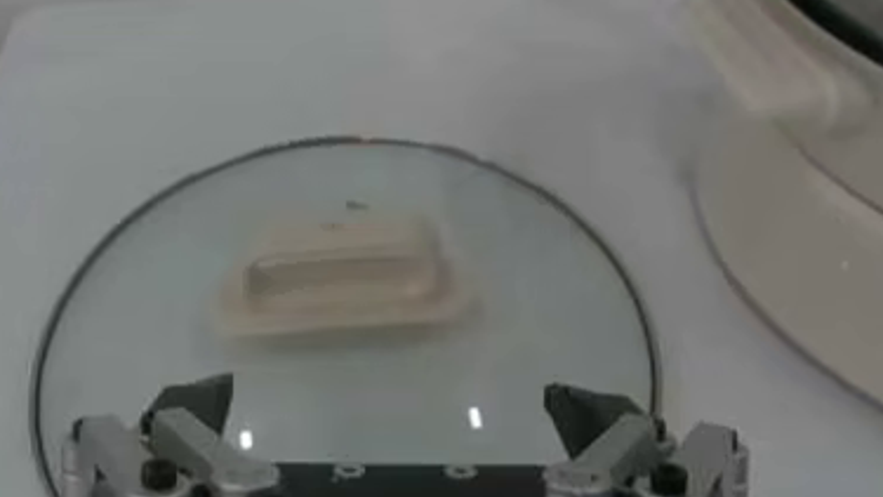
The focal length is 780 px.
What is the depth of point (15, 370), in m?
0.358
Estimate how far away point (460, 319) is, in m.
0.363
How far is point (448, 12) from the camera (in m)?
0.567
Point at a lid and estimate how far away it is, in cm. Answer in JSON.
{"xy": [349, 227], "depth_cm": 33.5}
